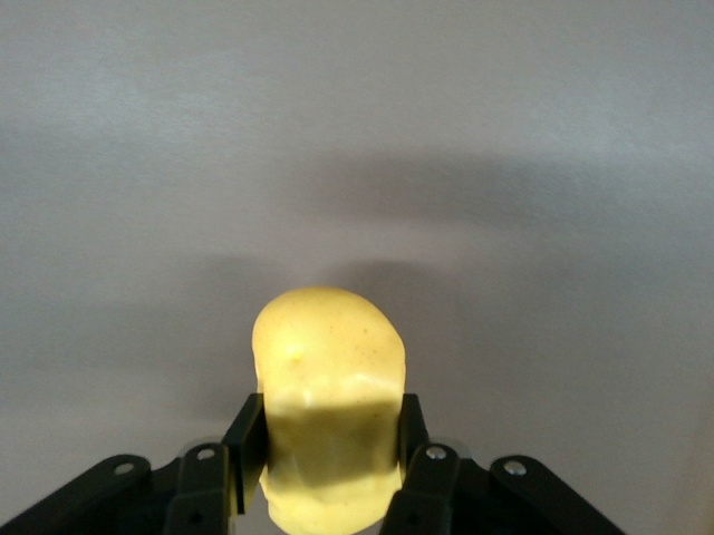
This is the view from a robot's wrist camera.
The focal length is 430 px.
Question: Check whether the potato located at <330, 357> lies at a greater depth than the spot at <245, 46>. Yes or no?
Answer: No

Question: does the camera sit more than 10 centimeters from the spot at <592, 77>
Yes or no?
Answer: Yes

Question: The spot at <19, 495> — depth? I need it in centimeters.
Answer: 23.6 centimeters

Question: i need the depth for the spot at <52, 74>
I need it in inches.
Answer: 7.1 inches

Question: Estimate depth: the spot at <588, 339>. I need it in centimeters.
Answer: 22.7 centimeters

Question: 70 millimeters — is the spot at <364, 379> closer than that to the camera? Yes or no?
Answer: No

